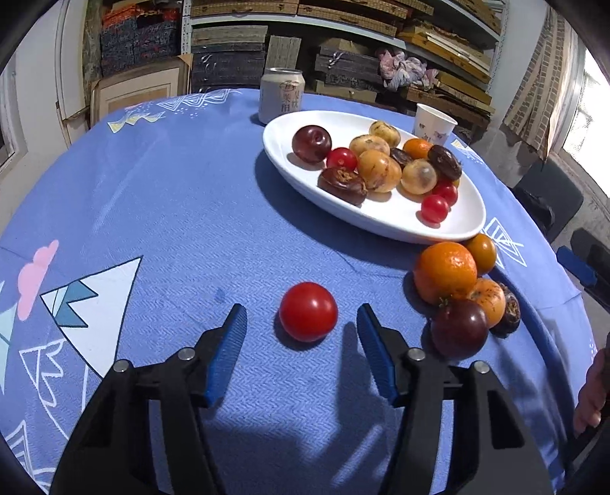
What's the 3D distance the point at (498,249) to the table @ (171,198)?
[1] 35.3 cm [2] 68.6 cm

[1]

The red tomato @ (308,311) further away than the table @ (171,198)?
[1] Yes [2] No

[2]

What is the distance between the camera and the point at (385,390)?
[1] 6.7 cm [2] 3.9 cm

[1]

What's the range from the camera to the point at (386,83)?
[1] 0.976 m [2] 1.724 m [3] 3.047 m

[1]

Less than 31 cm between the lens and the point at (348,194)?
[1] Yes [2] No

[1]

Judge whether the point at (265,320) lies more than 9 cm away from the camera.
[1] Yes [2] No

[1]

